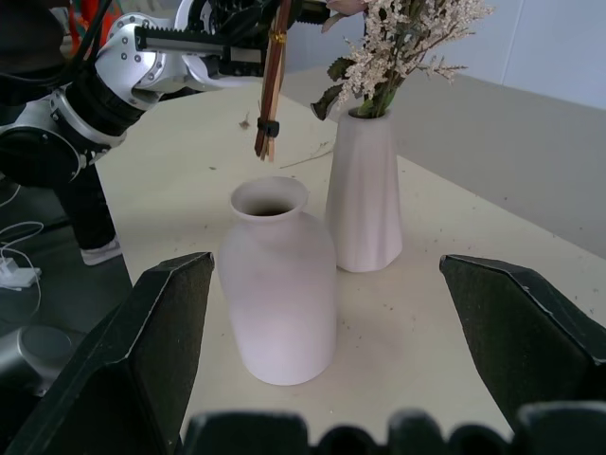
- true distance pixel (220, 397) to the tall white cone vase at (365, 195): 19.3 cm.
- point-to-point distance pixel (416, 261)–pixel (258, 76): 24.0 cm.
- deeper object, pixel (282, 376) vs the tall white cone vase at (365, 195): The tall white cone vase at (365, 195).
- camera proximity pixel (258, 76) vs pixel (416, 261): Pixel (258, 76).
